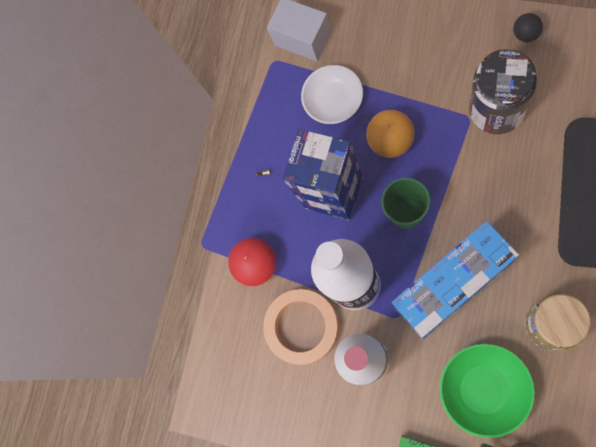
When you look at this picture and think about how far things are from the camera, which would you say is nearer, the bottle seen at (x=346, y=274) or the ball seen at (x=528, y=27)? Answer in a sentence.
Measured from the camera, the closer of the bottle seen at (x=346, y=274) and the ball seen at (x=528, y=27) is the bottle.
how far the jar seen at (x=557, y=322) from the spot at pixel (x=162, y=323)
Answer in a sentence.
The jar seen at (x=557, y=322) and the spot at pixel (x=162, y=323) are 1240 mm apart.
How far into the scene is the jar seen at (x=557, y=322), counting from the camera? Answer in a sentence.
The jar seen at (x=557, y=322) sits 959 mm from the camera.
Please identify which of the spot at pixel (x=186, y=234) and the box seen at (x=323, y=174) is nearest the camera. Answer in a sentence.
Between the spot at pixel (x=186, y=234) and the box seen at (x=323, y=174), the one that comes first in depth is the box seen at (x=323, y=174).
